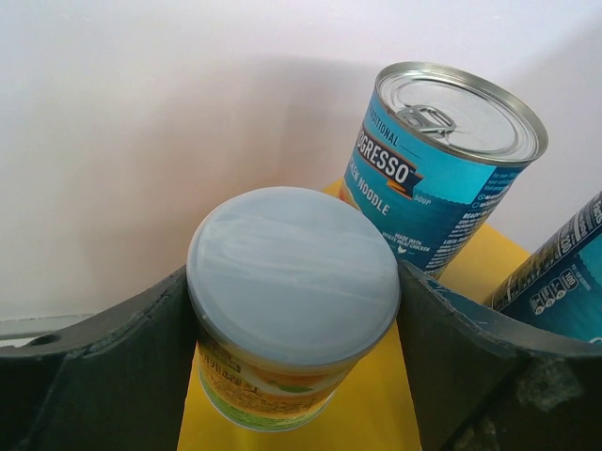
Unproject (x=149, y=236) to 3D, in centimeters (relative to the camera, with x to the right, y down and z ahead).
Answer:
(-18.6, 1.2, 43.8)

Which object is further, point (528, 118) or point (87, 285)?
point (87, 285)

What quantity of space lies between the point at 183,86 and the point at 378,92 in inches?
8.09

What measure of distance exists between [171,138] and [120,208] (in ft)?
0.361

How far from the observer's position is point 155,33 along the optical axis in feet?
0.904

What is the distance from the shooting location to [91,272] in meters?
0.468

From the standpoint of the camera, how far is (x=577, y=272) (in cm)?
15.6

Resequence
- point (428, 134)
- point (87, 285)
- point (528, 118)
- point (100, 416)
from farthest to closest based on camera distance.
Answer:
point (87, 285), point (528, 118), point (428, 134), point (100, 416)

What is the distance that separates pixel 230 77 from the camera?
0.314m

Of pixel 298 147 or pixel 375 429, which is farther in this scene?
pixel 298 147

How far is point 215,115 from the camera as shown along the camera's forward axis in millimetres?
337

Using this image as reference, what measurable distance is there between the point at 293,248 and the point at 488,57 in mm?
336

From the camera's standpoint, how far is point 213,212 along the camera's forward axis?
0.134m

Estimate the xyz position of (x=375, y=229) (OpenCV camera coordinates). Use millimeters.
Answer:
(28, 1, 144)

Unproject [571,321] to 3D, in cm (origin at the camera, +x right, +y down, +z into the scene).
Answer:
(11.8, 4.2, 16.0)

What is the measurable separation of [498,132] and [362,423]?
6.05 inches

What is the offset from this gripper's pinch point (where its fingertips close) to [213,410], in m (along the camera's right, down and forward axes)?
(-0.040, 0.067, 0.019)

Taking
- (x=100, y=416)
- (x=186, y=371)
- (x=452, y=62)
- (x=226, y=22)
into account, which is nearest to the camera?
(x=100, y=416)

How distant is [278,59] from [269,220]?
225mm

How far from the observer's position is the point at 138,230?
42.8cm

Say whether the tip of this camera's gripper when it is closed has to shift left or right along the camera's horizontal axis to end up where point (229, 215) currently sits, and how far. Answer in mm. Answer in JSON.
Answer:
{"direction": "left", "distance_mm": 25}

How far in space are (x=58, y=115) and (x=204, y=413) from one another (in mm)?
280

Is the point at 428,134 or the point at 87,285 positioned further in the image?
the point at 87,285

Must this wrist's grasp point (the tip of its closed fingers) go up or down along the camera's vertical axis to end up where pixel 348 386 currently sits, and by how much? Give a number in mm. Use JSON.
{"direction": "down", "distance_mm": 64}

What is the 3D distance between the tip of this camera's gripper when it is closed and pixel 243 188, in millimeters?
277

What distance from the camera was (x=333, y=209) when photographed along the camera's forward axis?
0.146 metres

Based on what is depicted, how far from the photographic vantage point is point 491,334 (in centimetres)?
7.5
